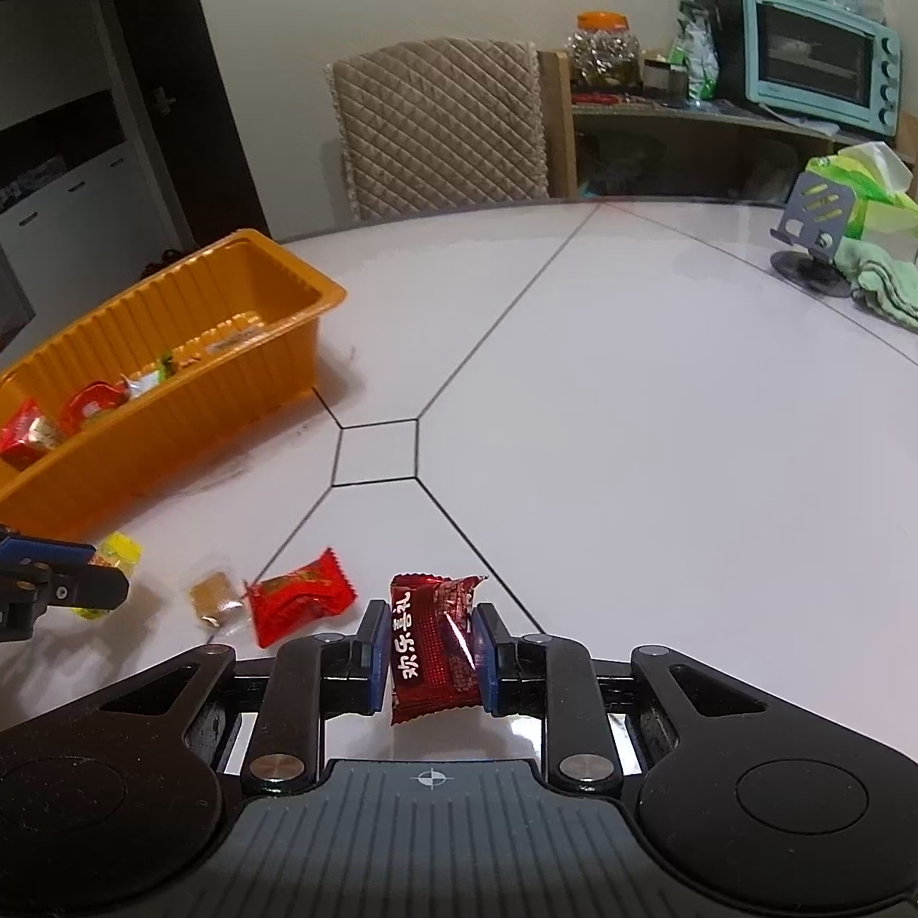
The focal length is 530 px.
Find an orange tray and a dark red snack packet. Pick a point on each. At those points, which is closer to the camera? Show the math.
Orange tray: pixel (191, 304), depth: about 40.2 cm
Dark red snack packet: pixel (284, 604), depth: about 20.9 cm
Comparison: 20.9 < 40.2
Closer: dark red snack packet
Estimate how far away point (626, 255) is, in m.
0.407
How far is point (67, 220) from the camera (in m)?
1.802
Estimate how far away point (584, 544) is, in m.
0.229
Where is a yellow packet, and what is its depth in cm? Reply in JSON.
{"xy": [120, 553], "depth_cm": 21.3}
